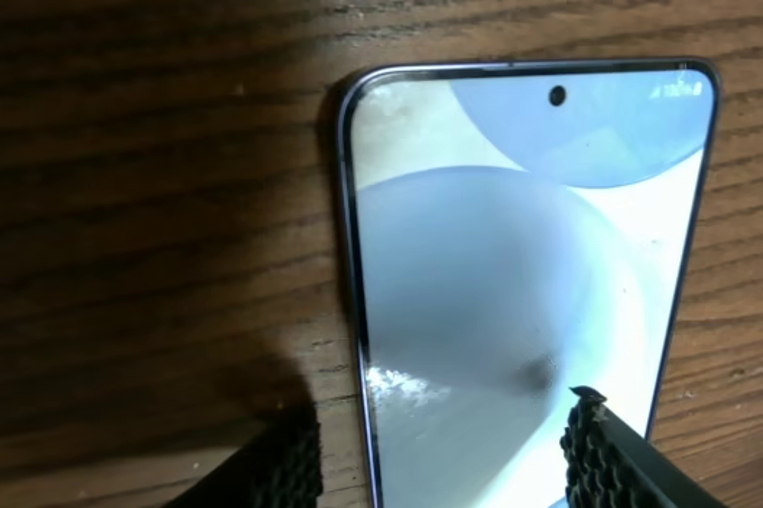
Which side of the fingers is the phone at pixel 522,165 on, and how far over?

Right: 0.018 m

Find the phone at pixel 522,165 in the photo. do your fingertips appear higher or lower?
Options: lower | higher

lower

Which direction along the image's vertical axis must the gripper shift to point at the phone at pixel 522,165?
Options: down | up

up

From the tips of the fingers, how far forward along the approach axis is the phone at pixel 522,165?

0.012 m

